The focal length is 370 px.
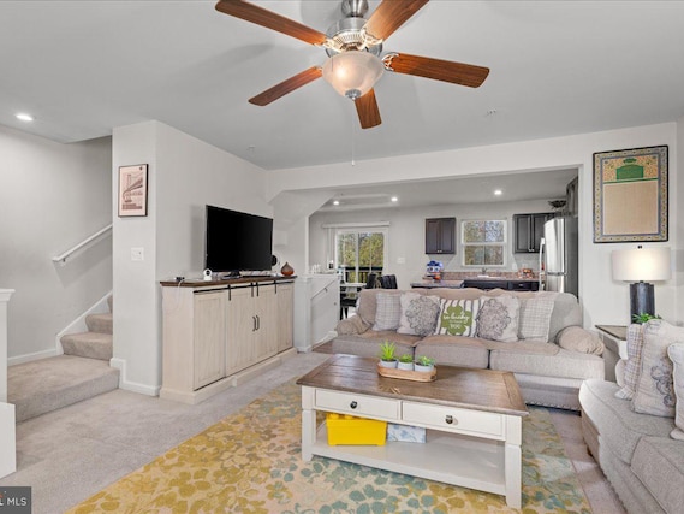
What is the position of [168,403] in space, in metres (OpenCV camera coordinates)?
(-1.47, 1.25, 3.07)

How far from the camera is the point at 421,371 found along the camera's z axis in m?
2.19

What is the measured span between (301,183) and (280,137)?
1204 millimetres

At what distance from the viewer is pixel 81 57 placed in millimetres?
2194

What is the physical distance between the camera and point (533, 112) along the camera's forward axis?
3.05 meters

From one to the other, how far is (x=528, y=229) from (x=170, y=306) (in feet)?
20.7

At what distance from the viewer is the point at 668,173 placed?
3.35 m

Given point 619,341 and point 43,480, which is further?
point 619,341

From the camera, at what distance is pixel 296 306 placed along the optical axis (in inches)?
194

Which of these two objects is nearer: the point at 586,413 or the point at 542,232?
the point at 586,413

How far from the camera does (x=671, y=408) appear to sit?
173 centimetres

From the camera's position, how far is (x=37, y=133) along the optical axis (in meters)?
3.57

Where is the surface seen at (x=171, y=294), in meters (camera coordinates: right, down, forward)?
(-1.50, 0.33, 3.18)

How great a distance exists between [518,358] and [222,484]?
238cm

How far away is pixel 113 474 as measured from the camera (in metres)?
2.02

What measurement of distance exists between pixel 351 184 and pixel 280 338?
2.09 m

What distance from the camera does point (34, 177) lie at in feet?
12.0

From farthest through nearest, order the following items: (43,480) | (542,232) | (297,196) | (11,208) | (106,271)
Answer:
(542,232) → (297,196) → (106,271) → (11,208) → (43,480)

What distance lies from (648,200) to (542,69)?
1.97m

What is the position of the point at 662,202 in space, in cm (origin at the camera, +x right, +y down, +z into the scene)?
(288, -49, 336)

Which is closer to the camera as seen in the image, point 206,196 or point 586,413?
point 586,413

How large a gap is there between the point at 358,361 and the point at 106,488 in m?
1.61

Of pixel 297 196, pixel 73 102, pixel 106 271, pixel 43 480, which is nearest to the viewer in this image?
pixel 43 480
